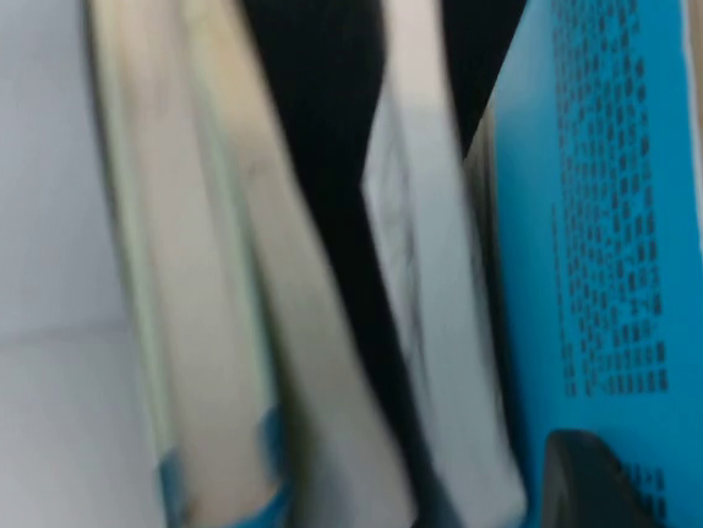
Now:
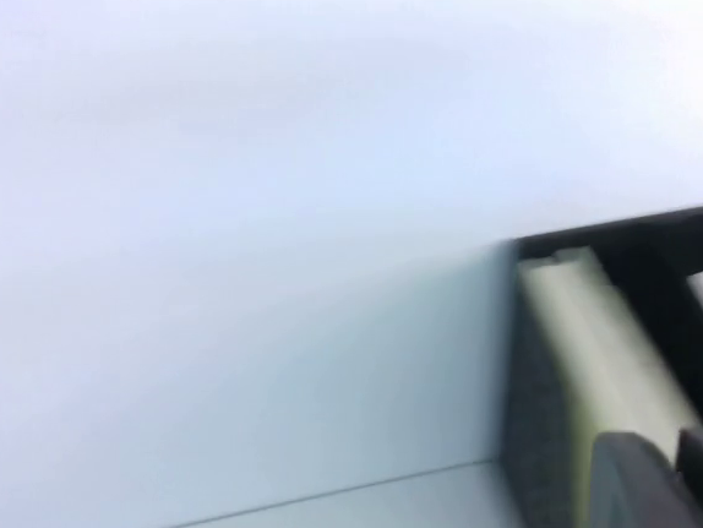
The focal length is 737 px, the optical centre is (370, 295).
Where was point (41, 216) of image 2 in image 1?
out of view
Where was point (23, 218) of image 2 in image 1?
out of view
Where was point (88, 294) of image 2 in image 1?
out of view
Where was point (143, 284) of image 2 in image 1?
out of view
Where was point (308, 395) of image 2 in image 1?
out of view
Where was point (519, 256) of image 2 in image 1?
out of view
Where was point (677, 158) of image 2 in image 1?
out of view
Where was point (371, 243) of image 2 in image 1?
out of view
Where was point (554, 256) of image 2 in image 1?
out of view
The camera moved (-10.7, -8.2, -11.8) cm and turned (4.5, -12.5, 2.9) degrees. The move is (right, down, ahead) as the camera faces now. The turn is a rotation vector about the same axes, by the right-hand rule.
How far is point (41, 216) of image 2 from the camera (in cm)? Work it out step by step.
In image 1: out of view, so can't triangulate
Depth by eye ≈ 32.7 cm
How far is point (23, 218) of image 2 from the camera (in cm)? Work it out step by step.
In image 1: out of view, so can't triangulate
Depth by eye ≈ 32.6 cm
